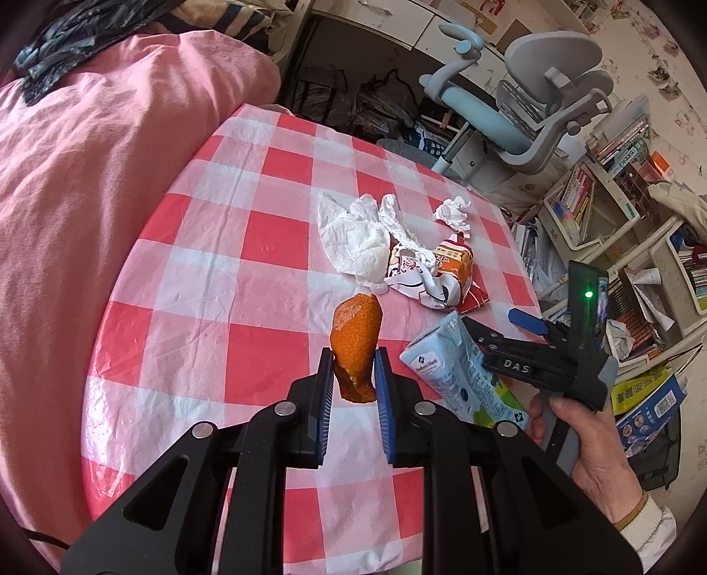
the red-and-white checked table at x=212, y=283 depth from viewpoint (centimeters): 18
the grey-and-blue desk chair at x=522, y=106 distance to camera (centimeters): 51
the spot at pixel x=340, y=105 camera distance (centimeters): 111
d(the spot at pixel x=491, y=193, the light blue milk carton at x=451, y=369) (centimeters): 95
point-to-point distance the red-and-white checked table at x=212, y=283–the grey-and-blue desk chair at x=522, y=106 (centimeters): 83
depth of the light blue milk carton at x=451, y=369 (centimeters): 17
